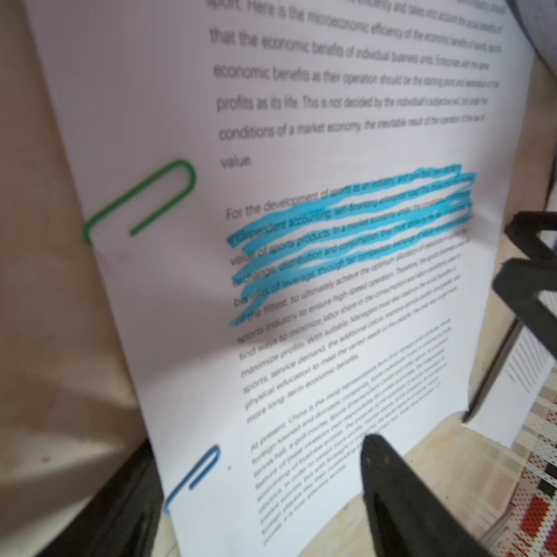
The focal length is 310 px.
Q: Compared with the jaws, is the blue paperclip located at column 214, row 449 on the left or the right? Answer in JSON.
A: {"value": "left"}
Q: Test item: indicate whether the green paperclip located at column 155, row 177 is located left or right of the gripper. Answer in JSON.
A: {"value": "left"}
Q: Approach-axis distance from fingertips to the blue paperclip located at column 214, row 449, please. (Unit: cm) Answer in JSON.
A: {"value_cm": 1}
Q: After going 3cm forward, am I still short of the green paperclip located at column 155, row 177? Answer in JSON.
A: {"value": false}
